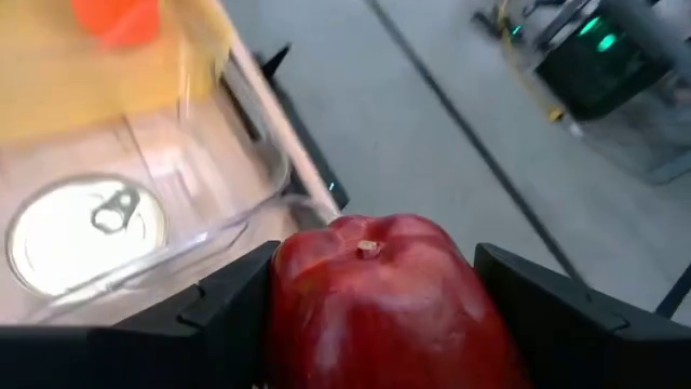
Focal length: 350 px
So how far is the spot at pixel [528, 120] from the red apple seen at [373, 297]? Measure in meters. 2.314 meters
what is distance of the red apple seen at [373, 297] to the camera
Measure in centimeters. 6.6 centimeters
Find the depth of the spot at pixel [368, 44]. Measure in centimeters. 189.4 centimeters
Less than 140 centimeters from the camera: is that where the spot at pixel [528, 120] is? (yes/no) no
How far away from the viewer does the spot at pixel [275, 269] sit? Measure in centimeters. 8.9 centimeters
